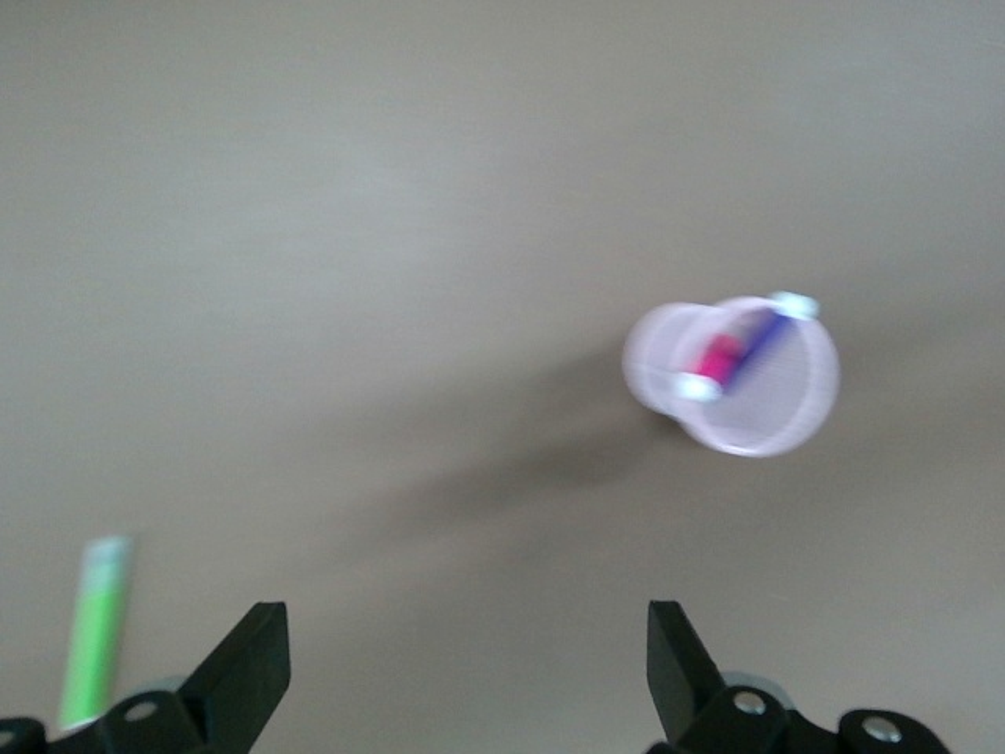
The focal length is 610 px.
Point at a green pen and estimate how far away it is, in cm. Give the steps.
Position in the image: (95, 629)
Endpoints: (71, 630), (120, 637)
Size in the image = √((120 - 71)² + (637 - 630)²) = 49 px
Physical size ≈ 3.3 cm
Distance = focal length · physical size / size in the image = 610 · 3.3 / 49 = 41.1 cm
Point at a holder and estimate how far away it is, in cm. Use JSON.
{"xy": [785, 424], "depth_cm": 35.3}
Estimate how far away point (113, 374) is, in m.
0.39
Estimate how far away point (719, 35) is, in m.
0.39
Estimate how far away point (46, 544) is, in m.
0.40
